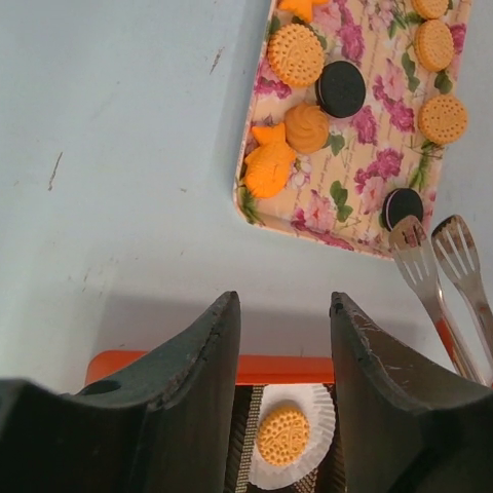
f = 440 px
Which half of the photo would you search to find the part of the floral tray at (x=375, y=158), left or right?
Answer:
Right.
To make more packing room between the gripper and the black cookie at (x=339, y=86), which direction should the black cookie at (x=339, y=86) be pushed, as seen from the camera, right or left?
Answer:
Right.
